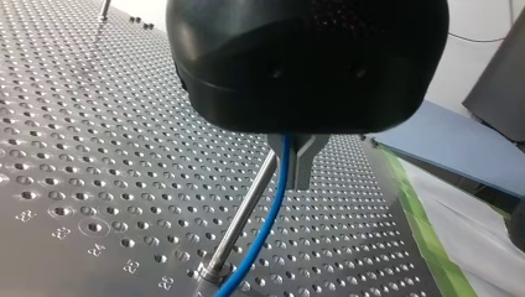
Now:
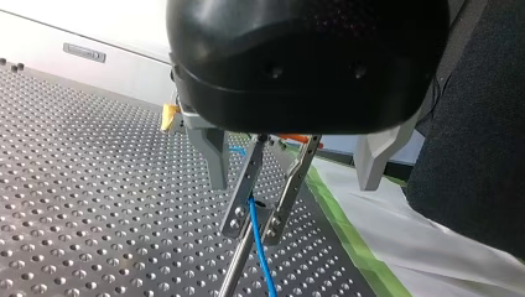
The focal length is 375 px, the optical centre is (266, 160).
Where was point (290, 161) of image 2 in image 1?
[379, 160]
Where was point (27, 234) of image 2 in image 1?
[115, 125]
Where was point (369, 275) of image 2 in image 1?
[436, 269]
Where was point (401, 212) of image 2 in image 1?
[498, 240]
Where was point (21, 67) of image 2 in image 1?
[151, 27]
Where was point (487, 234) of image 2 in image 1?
out of view
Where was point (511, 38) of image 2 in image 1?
out of view
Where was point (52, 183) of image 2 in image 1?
[149, 102]
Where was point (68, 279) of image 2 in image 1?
[136, 162]
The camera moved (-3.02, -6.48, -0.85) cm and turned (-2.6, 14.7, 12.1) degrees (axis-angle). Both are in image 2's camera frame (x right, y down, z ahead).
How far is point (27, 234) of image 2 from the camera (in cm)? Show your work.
Same point in image 1: (115, 125)
Lens distortion: small
Corrected for the turn = (115, 125) rotated by (2.6, -14.7, -12.1) degrees = (-20, 150)
Parallax in y = 150 - 234 = -84 px
Pixels from centre = 150 - 160 = -10 px
Depth = (focal length * move down - pixels from centre * move ahead) / parallax = (375 * (-6.48) - (-10) * (-0.85)) / (-84) = (-2430 - 8.5) / (-84) = -2438.5 / (-84) = 29.0 cm
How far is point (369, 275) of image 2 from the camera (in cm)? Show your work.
Same point in image 1: (436, 269)
Lens distortion: small
Corrected for the turn = (436, 269) rotated by (2.6, -14.7, -12.1) degrees = (345, 218)
Parallax in y = 218 - 275 = -57 px
Pixels from centre = 218 - 160 = 58 px
Depth = (focal length * move down - pixels from centre * move ahead) / parallax = (375 * (-6.48) - 58 * (-0.85)) / (-57) = (-2430 - (-49.3)) / (-57) = -2380.7 / (-57) = 41.8 cm
